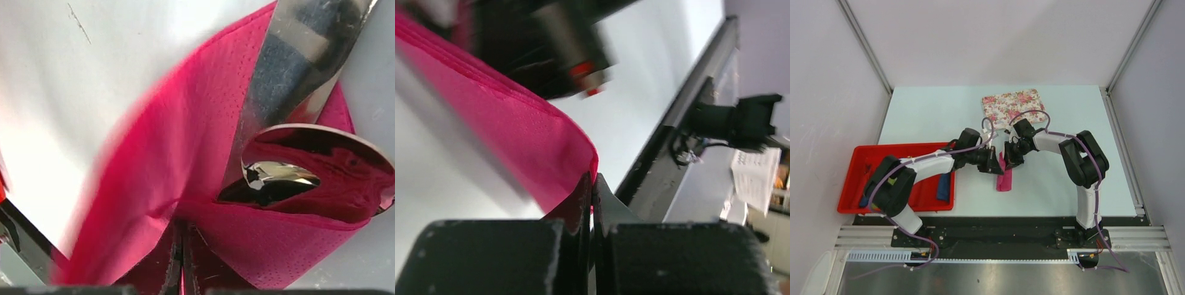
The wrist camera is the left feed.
The lateral offset of the flat metal handle at (312,39) from the gripper fingertips is 1.1 inches to the right.
Straight-line range from the fingertips to the shiny spoon bowl at (321,172): 2.9 inches.
Right now, the napkin at (191,152) is 1.6 inches from the gripper tips.
